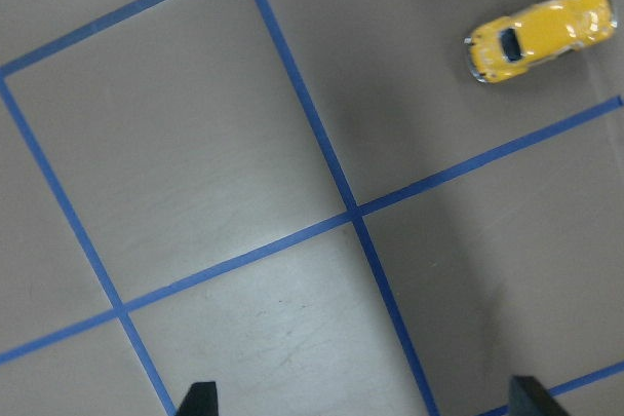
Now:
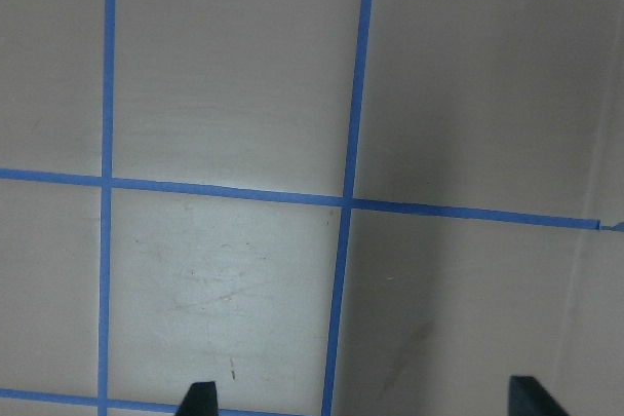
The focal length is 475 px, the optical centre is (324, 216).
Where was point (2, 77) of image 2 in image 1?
out of view
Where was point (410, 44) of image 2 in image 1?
[361, 35]
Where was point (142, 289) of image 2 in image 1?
hidden
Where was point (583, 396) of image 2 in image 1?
out of view
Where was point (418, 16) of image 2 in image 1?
[360, 5]
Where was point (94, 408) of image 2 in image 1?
out of view
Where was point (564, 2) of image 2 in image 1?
out of view
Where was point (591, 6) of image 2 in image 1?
out of view
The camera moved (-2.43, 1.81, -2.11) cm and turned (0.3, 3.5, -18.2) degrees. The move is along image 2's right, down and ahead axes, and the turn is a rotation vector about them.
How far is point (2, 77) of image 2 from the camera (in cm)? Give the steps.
Match in image 1: out of view, so can't triangulate
Depth by eye: about 46.2 cm
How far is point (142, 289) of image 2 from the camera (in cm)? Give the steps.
Match in image 1: hidden, so can't triangulate
Depth by eye: about 49.4 cm
